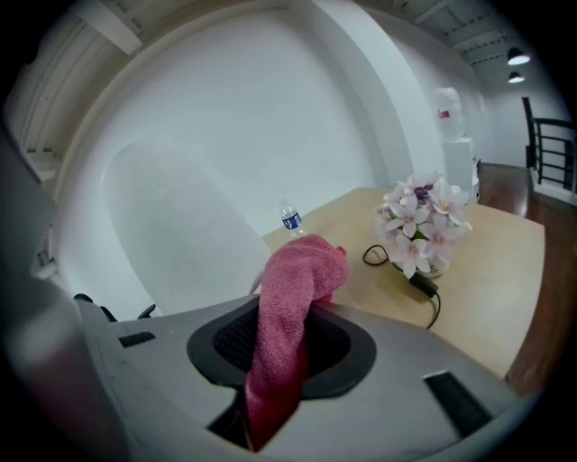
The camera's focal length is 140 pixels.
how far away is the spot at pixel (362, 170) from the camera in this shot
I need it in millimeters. 889 mm.
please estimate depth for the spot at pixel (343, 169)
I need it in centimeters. 87.2 cm.
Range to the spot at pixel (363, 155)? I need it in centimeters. 85.4 cm.
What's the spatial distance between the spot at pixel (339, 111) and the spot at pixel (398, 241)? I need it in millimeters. 1021 mm.
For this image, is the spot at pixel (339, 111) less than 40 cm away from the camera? No.
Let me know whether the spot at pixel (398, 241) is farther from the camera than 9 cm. Yes.
